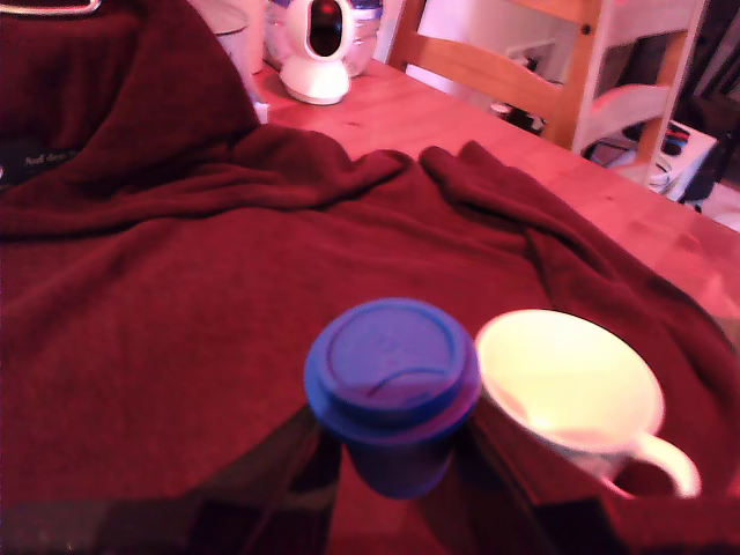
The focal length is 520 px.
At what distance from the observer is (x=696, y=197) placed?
2.024 meters

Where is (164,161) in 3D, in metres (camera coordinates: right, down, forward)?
(-0.158, -0.091, 0.397)

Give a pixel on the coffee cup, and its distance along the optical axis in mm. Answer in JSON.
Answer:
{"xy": [574, 389], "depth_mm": 279}

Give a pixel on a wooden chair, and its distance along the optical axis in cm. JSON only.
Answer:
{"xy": [569, 106], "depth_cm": 68.4}

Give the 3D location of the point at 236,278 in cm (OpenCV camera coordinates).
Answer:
(-9.5, -0.3, 36.3)

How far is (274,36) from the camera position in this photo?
64.0 cm

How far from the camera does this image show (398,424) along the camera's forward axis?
8.8 centimetres

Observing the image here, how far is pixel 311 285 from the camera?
0.370m

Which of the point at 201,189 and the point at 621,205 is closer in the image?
the point at 201,189

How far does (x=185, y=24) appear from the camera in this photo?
0.372m

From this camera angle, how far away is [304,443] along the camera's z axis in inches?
3.77

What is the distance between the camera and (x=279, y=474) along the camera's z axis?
0.084 meters

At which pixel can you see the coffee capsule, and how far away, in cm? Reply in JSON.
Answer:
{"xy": [393, 386], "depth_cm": 8.8}

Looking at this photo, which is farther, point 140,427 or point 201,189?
point 201,189

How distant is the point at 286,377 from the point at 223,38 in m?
0.268

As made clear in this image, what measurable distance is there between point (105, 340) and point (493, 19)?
1125 millimetres

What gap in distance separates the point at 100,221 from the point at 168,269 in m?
0.063

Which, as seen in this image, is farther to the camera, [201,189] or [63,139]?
[201,189]

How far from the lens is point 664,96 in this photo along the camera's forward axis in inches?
33.57

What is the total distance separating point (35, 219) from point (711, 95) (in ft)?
8.662
